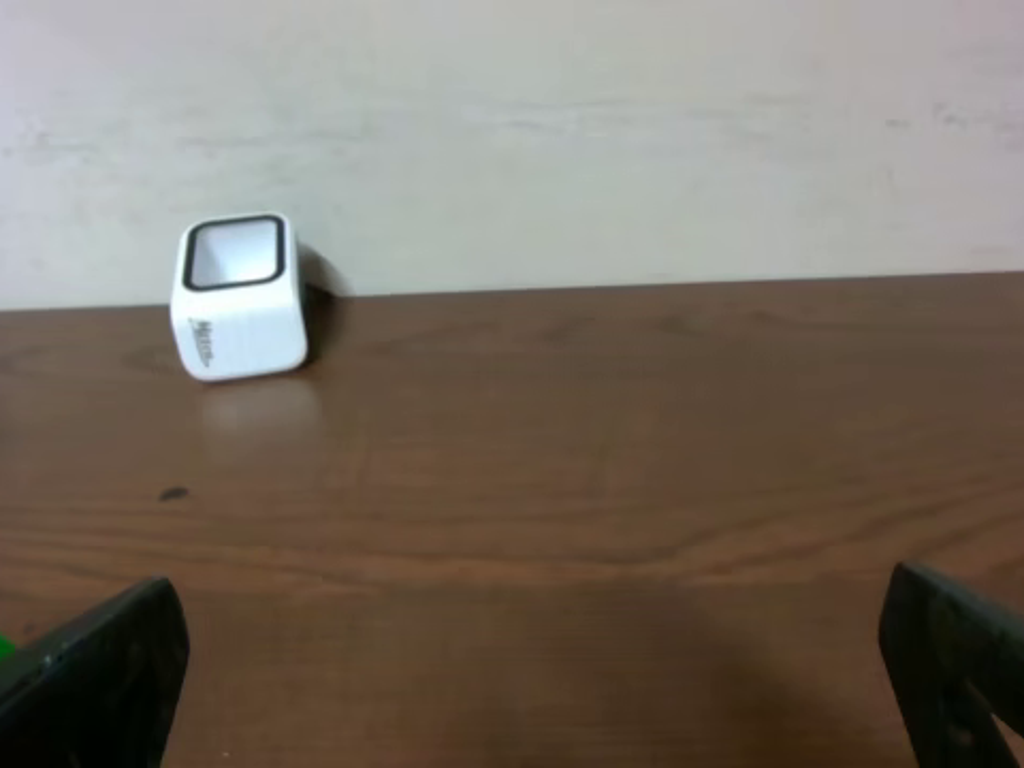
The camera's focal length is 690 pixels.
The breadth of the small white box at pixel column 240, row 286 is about 8.7 centimeters.
